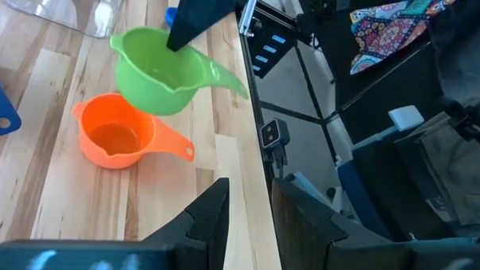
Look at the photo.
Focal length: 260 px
L/R offset to the salmon cup at (x=120, y=136) from the tips in inches? A rough figure will do. Positive means left.
+6
Approach-axis distance from fingertips to the salmon cup at (x=120, y=136), please. I need it in inches. A rough figure will do.
9
